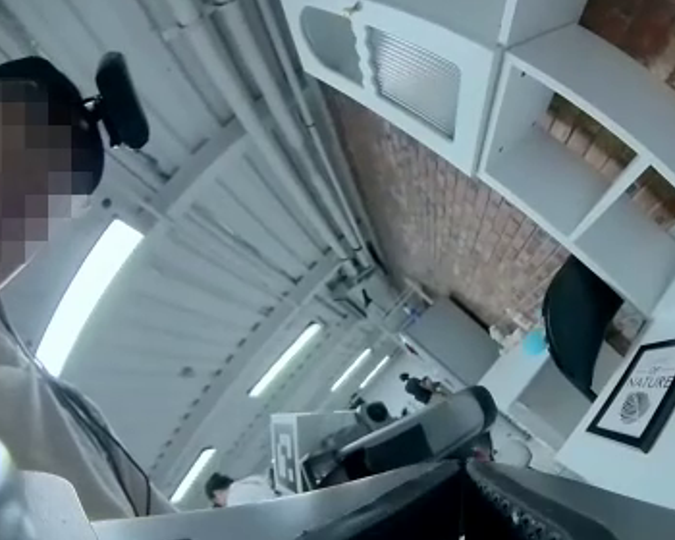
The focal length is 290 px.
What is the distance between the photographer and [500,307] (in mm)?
1717

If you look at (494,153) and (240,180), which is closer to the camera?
(494,153)

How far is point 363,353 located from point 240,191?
98.95 inches

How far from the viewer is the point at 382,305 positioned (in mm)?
3438

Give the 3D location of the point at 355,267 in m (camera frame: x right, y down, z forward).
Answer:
(0.193, -0.034, 3.280)

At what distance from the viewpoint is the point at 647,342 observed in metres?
0.302

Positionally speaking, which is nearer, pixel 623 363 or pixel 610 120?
pixel 610 120

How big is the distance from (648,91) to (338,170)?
2090 millimetres

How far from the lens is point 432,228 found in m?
1.772

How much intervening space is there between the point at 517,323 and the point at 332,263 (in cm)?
219.2

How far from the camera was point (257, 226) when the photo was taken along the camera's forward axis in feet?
8.551

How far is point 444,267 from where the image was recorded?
6.839 feet

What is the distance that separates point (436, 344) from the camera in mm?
2245

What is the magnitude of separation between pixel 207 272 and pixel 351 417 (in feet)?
8.408

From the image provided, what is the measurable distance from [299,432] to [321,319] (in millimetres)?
3708

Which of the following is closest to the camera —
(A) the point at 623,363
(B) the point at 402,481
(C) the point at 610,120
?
(B) the point at 402,481

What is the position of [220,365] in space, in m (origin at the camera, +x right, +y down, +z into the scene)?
(-1.370, 1.017, 3.382)

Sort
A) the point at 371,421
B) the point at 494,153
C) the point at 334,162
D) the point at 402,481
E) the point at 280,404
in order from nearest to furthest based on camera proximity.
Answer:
1. the point at 402,481
2. the point at 371,421
3. the point at 494,153
4. the point at 334,162
5. the point at 280,404

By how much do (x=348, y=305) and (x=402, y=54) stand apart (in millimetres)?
3580

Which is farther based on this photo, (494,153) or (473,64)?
(494,153)

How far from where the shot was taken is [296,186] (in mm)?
1998

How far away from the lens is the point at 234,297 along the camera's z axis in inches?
115.61

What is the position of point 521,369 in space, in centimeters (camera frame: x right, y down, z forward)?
(78.3, 43.2, 104.5)
